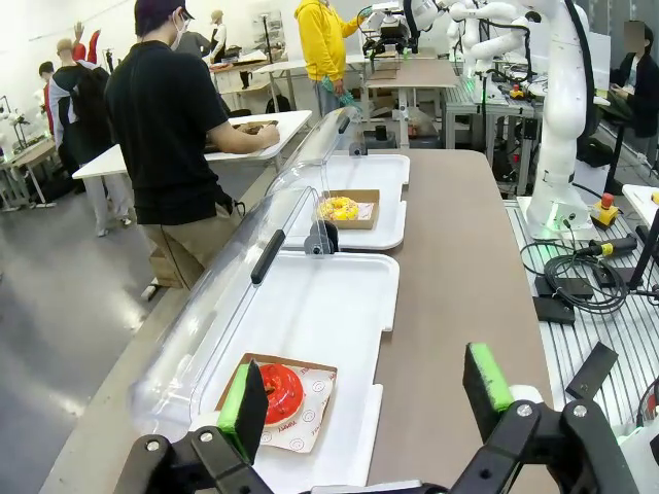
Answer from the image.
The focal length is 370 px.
Question: Could you check which is nearer to the camera, the spot at pixel (477, 233) or the spot at pixel (371, 322)?
Answer: The spot at pixel (371, 322)

Question: depth of the spot at pixel (382, 442)
Use cm. No need to be exact.
Answer: 43cm

Question: Estimate how far from the lens the spot at pixel (37, 238) is. Use cm. No need to be exact.
Answer: 289cm

